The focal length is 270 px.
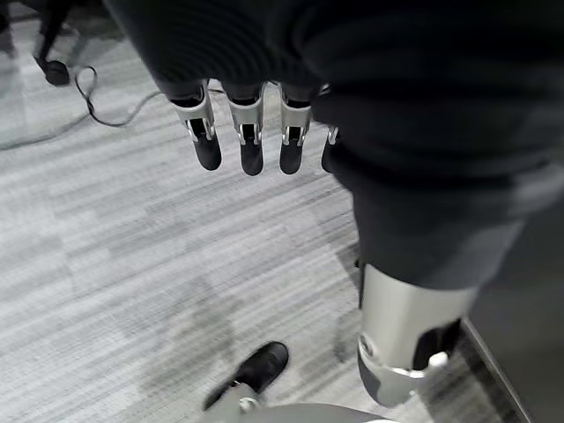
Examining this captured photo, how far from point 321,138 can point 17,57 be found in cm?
89.8

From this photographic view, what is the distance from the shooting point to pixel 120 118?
736 millimetres

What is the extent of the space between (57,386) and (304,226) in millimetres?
584

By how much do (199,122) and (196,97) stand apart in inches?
0.93

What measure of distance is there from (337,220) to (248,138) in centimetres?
57.1

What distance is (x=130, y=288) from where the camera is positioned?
22.74 inches

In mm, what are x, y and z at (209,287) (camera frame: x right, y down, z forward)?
(-176, 134, 603)

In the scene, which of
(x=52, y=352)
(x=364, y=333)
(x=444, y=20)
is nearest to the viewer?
(x=444, y=20)

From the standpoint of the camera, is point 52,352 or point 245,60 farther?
point 52,352

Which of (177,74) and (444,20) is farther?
(177,74)

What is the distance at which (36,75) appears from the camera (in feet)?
2.448

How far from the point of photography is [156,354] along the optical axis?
1.762 ft

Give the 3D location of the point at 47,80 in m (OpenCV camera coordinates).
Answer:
(-0.663, -0.402, 0.741)

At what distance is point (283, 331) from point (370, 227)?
568 millimetres

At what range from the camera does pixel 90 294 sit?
1.837ft

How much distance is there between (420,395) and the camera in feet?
1.928

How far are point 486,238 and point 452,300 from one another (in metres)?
0.022

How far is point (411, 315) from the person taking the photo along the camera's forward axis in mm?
79

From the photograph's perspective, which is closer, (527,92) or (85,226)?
(527,92)

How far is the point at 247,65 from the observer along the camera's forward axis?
68 mm

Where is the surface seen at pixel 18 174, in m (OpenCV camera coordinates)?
(-0.633, -0.122, 0.633)

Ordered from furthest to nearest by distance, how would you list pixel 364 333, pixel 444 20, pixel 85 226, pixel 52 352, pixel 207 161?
pixel 85 226
pixel 52 352
pixel 207 161
pixel 364 333
pixel 444 20

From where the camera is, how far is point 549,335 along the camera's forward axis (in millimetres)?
302
